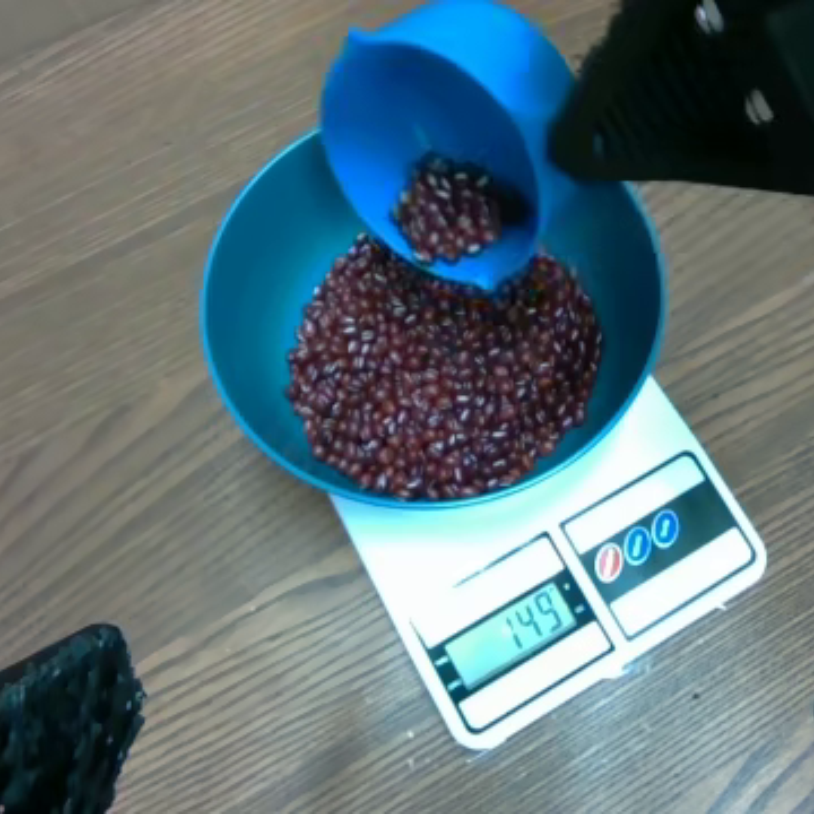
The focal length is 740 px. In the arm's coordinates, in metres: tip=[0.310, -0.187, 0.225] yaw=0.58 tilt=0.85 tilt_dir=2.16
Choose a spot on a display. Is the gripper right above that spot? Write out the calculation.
Display: at (516, 616)
Spot straight below the gripper: (496, 701)
Offset right in the picture ≈ 0.008 m
Offset up in the picture ≈ 0.033 m
Picture right, in the arm's axes = (cos(yaw), sin(yaw)) = (cos(0.58), sin(0.58)) = (0.836, 0.548)
Picture up, in the arm's axes = (-sin(yaw), cos(yaw)) = (-0.548, 0.836)
Move = offset right * picture right + offset up * picture up = 0.008 * (0.836, 0.548) + 0.033 * (-0.548, 0.836) = (-0.011, 0.032) m
Target = tip + move = (0.310, -0.187) + (-0.011, 0.032) = (0.299, -0.155) m
Distance to move = sqrt((-0.011)^2 + 0.032^2) = 0.034 m
Lined up (within 0.02 m)? 0.034 >= 0.02, so no
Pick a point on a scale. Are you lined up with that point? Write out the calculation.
Scale: at (686, 543)
Spot straight below the gripper: (496, 701)
Offset right in the picture ≈ 0.081 m
Offset up in the picture ≈ 0.063 m
Picture right, in the arm's axes = (cos(yaw), sin(yaw)) = (cos(0.58), sin(0.58)) = (0.836, 0.548)
Picture up, in the arm's axes = (-sin(yaw), cos(yaw)) = (-0.548, 0.836)
Move = offset right * picture right + offset up * picture up = 0.081 * (0.836, 0.548) + 0.063 * (-0.548, 0.836) = (0.033, 0.097) m
Target = tip + move = (0.310, -0.187) + (0.033, 0.097) = (0.343, -0.090) m
Distance to move = sqrt(0.033^2 + 0.097^2) = 0.102 m
Lined up (within 0.02 m)? 0.102 >= 0.02, so no
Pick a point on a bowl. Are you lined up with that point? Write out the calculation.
Bowl: at (245, 338)
Spot straight below the gripper: (496, 701)
Offset right in the picture ≈ -0.098 m
Offset up in the picture ≈ 0.129 m
Picture right, in the arm's axes = (cos(yaw), sin(yaw)) = (cos(0.58), sin(0.58)) = (0.836, 0.548)
Picture up, in the arm's axes = (-sin(yaw), cos(yaw)) = (-0.548, 0.836)
Move = offset right * picture right + offset up * picture up = -0.098 * (0.836, 0.548) + 0.129 * (-0.548, 0.836) = (-0.153, 0.054) m
Target = tip + move = (0.310, -0.187) + (-0.153, 0.054) = (0.157, -0.133) m
Distance to move = sqrt((-0.153)^2 + 0.054^2) = 0.162 m
Lined up (within 0.02 m)? 0.162 >= 0.02, so no
